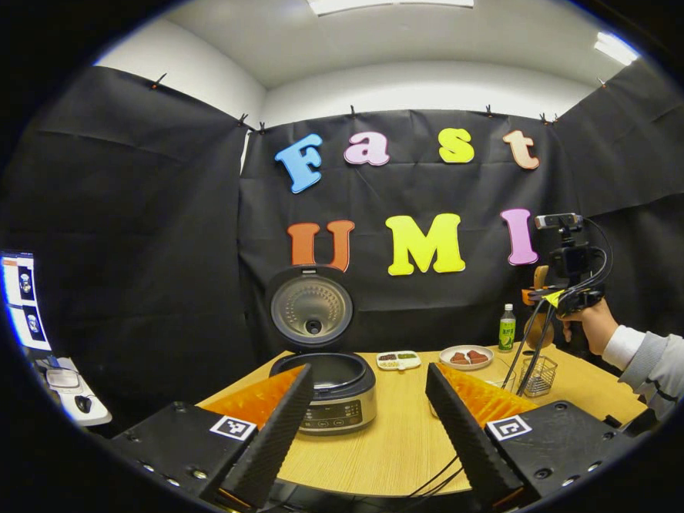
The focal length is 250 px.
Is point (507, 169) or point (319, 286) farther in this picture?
point (507, 169)

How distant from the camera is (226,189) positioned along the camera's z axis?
3.532ft

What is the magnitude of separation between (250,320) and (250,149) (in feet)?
3.404

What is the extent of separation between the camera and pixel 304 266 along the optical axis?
1.750ft

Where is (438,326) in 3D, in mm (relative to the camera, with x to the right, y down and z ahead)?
(411, 346, 964)

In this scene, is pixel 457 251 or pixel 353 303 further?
pixel 457 251

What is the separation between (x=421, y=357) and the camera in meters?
0.814

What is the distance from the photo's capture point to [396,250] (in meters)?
1.047

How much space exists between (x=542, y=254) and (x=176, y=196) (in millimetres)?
1651

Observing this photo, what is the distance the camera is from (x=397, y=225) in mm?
1058

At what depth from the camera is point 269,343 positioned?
1109mm

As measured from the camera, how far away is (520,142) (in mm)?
908

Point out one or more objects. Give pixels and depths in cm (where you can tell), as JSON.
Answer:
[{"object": "sectioned dish", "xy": [398, 360], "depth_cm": 78.8}, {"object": "rice cooker", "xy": [333, 393], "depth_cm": 37.4}, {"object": "wire chopstick holder", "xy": [540, 373]}, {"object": "green bottle", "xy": [507, 327], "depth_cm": 68.8}, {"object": "table", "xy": [395, 450]}]

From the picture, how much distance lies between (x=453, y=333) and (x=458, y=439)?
3.338 feet

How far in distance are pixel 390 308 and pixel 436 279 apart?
0.242 m

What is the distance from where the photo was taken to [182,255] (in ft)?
2.833

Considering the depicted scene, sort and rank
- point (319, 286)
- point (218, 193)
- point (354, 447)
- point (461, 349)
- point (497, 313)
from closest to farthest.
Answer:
1. point (354, 447)
2. point (319, 286)
3. point (461, 349)
4. point (497, 313)
5. point (218, 193)

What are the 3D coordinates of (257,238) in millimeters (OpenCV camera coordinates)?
(-412, -100, 1142)
